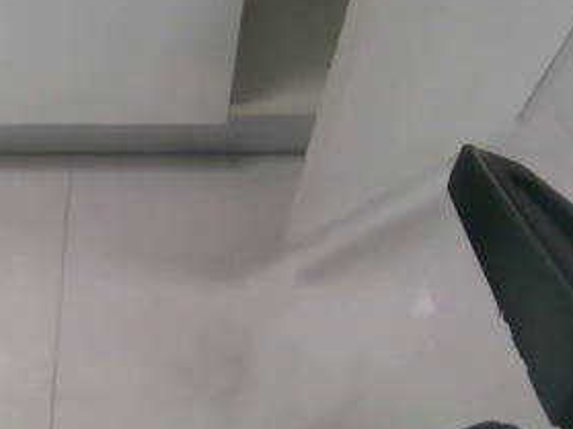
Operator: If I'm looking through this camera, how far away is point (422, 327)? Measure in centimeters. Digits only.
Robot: 85.6
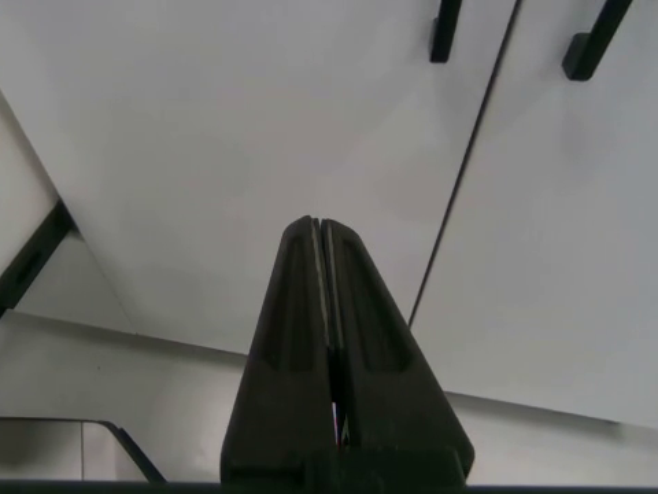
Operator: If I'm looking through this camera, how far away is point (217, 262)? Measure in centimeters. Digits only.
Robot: 49.7
